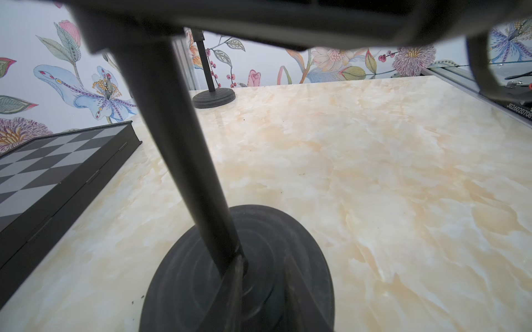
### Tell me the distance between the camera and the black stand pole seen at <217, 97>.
18.1 inches from the camera.

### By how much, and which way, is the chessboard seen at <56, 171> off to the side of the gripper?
8.8 inches left, approximately.

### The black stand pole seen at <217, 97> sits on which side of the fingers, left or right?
The answer is left.

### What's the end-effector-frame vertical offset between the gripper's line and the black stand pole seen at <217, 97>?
0.5 inches up in the wrist view.

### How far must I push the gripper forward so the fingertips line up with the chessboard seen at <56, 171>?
About 4.5 inches, forward only.

